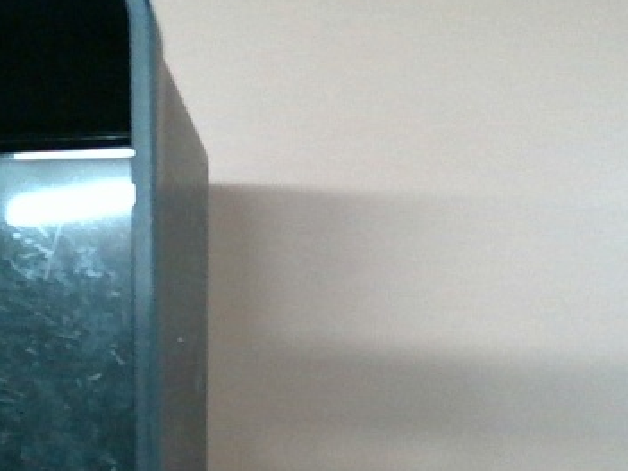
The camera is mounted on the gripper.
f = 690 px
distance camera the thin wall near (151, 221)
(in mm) Estimated at 114 mm.
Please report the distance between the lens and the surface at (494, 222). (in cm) I'd say 28.4 cm.
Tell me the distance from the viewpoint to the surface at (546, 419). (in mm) The surface at (546, 419) sits about 282 mm away.
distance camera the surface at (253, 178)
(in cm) It's about 27.8 cm away.
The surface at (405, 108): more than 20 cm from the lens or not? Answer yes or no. yes
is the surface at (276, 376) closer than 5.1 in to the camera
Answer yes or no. no
